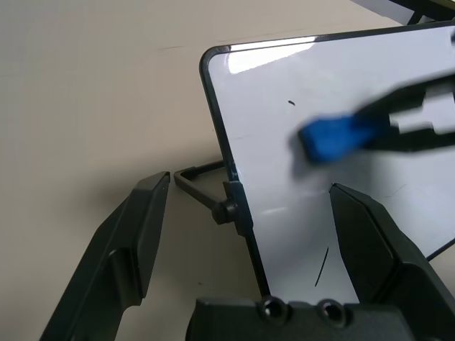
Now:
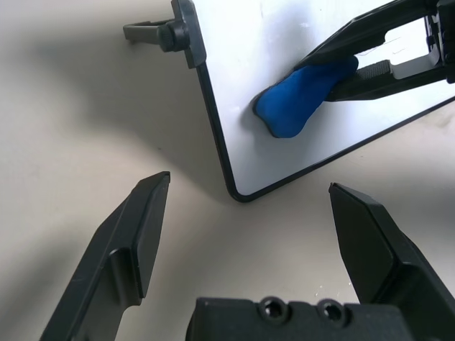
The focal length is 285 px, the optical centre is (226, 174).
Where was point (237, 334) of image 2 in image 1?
on the gripper
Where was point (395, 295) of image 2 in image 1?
on the gripper
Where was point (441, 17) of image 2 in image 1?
out of view
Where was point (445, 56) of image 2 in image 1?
out of view
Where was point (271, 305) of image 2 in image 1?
on the gripper
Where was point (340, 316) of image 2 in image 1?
on the gripper
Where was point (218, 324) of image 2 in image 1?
on the gripper
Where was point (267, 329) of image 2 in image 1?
on the gripper
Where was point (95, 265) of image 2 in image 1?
on the gripper
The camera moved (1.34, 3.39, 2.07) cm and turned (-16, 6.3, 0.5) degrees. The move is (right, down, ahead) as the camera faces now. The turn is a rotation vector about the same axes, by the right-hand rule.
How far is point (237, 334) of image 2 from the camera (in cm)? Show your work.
Same point in image 1: it moves with the camera, so can't triangulate
Depth ≈ 5.4 cm
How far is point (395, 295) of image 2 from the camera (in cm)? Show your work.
Same point in image 1: it moves with the camera, so can't triangulate
Depth ≈ 8.3 cm
